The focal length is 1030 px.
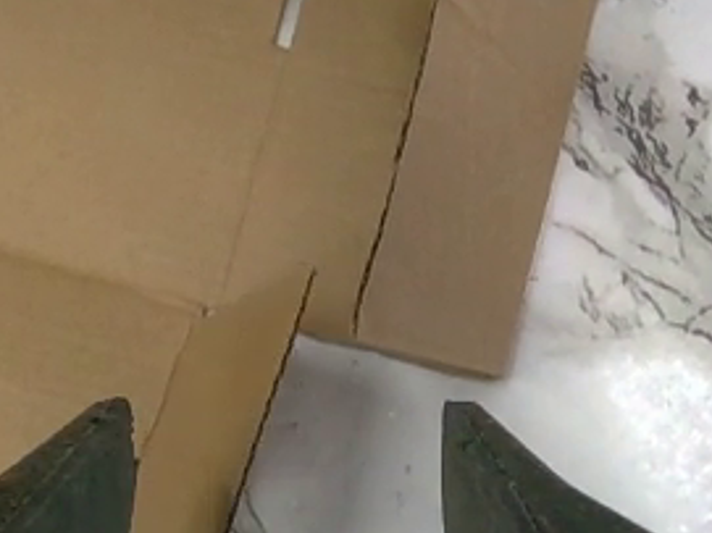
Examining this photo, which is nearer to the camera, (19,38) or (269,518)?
(269,518)

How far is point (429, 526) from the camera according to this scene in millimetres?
215

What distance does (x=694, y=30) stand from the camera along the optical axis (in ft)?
0.709

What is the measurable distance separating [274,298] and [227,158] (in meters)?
0.035

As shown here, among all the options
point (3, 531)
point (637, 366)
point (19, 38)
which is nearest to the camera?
point (3, 531)

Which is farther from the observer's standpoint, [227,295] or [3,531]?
[227,295]

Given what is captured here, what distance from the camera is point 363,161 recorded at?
0.226 meters

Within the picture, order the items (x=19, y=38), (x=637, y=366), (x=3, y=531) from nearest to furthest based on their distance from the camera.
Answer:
(x=3, y=531) < (x=637, y=366) < (x=19, y=38)

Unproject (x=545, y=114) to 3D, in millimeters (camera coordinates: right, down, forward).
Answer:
(38, -31, 211)

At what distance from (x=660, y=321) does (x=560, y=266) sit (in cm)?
2.3

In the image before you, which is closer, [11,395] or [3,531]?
[3,531]

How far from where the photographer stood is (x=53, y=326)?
0.231 m

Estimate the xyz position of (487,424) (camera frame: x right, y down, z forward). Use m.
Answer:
(0.017, 0.020, 0.132)

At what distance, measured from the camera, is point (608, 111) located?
218 millimetres

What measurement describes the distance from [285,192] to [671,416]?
0.308 ft

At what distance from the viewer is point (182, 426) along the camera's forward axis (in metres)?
0.212

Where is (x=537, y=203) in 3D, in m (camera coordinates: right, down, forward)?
(0.037, -0.013, 0.214)

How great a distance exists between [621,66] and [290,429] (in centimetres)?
10.4

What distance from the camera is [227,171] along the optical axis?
0.758ft

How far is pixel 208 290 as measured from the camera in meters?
0.229

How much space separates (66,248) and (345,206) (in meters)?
0.066

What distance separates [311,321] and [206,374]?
0.025 metres

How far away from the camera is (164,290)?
23.0 cm
